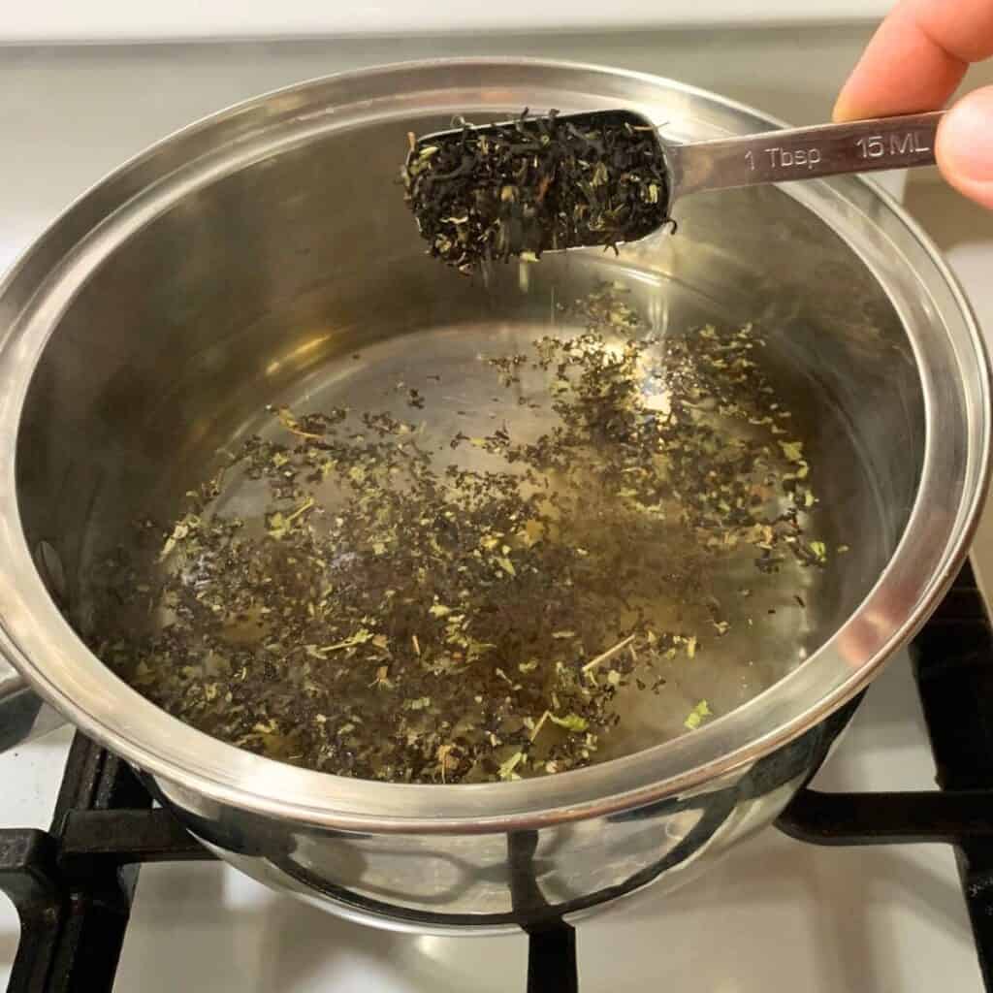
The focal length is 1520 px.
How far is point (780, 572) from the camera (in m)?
0.32
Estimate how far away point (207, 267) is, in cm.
33.5
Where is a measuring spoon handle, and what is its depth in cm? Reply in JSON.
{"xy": [804, 152], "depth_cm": 27.9}
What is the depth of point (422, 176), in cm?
30.0
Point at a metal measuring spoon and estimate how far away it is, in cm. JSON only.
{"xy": [622, 194], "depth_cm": 29.6}
